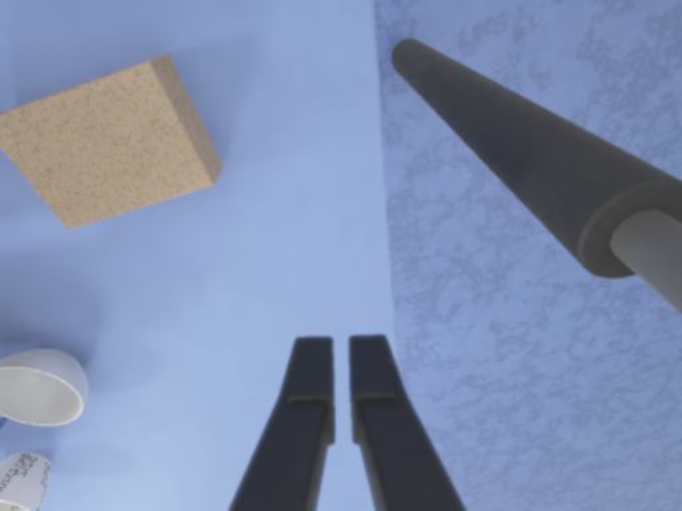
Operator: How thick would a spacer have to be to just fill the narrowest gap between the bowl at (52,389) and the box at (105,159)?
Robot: 5.8 inches
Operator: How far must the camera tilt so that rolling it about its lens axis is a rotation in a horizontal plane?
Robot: 34°
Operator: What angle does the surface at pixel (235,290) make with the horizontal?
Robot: 0°
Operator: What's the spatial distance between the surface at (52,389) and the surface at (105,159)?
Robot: 11.0 inches
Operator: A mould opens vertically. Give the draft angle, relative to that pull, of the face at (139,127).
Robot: 90°
